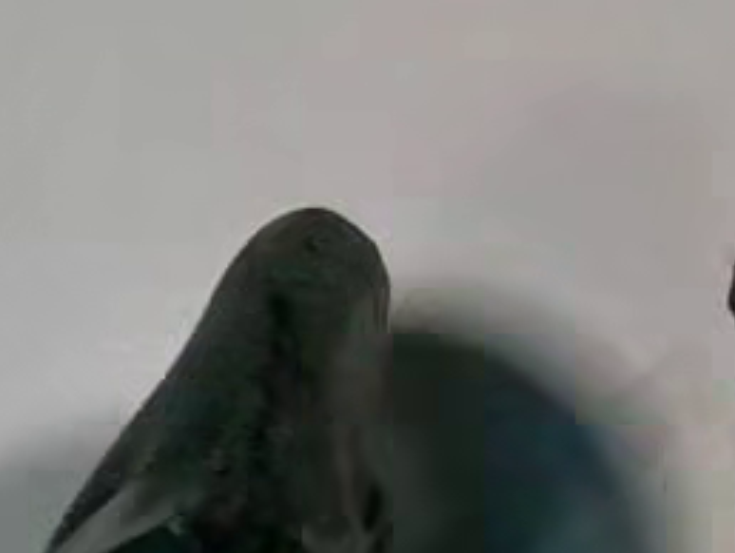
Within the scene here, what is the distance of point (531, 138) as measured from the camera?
0.905 feet

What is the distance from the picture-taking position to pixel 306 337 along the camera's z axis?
0.075 m

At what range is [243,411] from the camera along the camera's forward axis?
0.225 feet

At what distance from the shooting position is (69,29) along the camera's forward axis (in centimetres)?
24.7

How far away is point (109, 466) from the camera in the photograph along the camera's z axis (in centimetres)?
7.0

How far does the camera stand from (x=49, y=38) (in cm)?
24.5

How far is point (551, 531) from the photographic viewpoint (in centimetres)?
22.9

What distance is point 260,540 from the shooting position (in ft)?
0.208

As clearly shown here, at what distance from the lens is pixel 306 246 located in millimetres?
87
